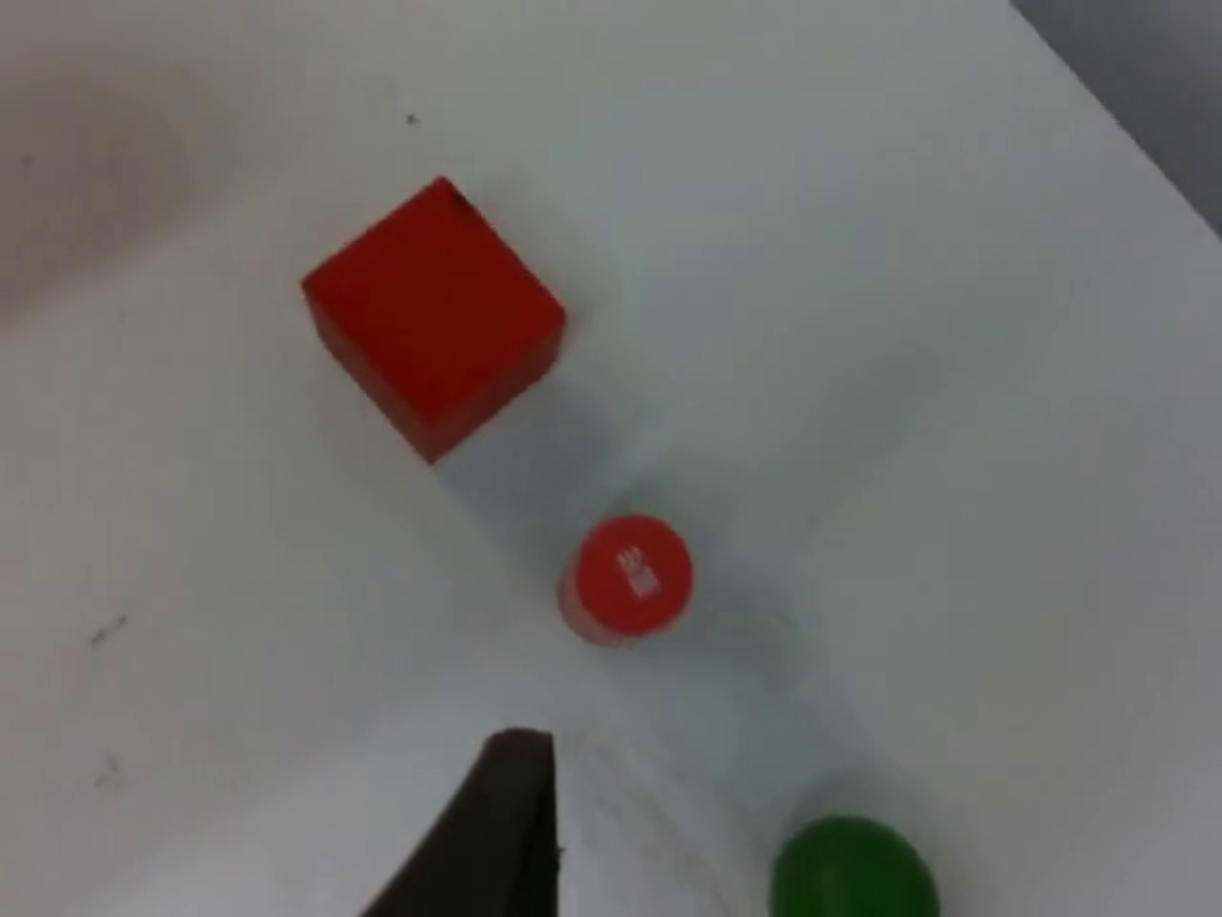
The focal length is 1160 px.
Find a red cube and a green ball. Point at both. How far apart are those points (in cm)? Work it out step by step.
Red cube: pixel (430, 310), depth: about 30.0 cm
Green ball: pixel (846, 868), depth: about 29.7 cm
Offset across the image: about 17.8 cm
Depth offset = 30.0 - 29.7 = 0.3 cm
Distance = sqrt(offset across the image^2 + depth offset^2) = sqrt(17.8^2 + 0.3^2) = 17.8 cm
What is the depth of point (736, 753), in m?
0.337
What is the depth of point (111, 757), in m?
0.313
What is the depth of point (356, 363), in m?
0.318
